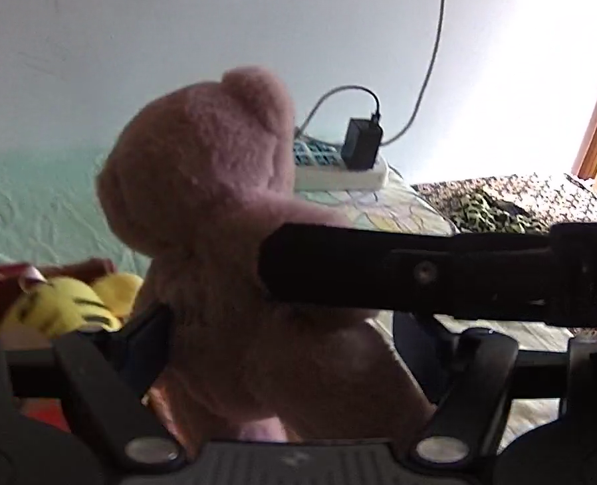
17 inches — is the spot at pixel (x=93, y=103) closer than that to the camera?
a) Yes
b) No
b) No
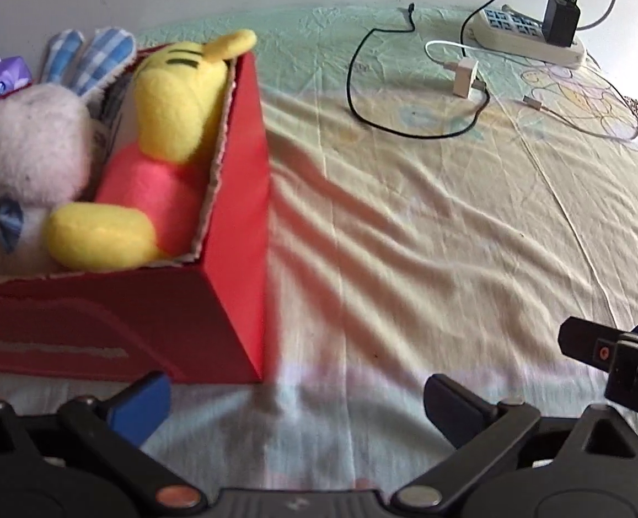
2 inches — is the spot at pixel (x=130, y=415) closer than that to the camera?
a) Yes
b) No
b) No
